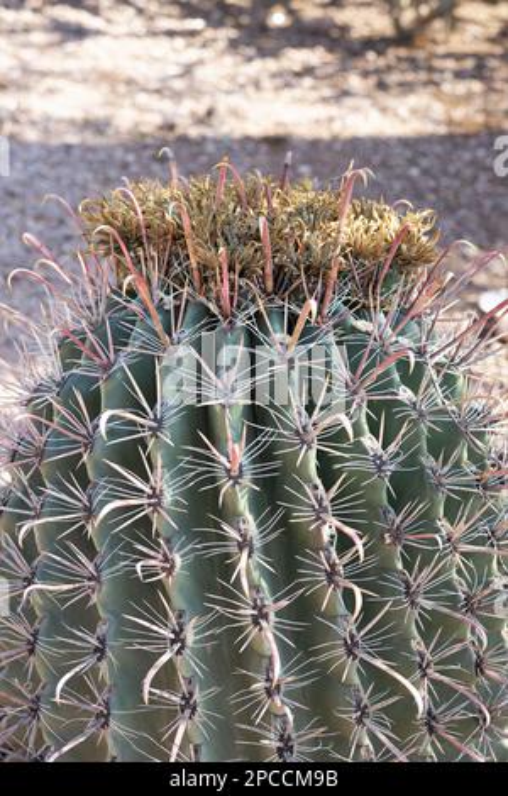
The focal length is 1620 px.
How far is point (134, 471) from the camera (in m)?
1.246
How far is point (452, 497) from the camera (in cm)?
128.3
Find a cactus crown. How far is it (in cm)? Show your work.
Location: (261, 231)
Edge pixels: (82, 214), (434, 244)
Size in pixels = √((434 - 82)² + (244 - 214)²) = 353 px
Actual size ≈ 28.0 cm
Depth = focal length · actual size / size in pixels = 1620 · 28.0 / 353 = 128.5 cm
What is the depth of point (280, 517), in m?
1.221
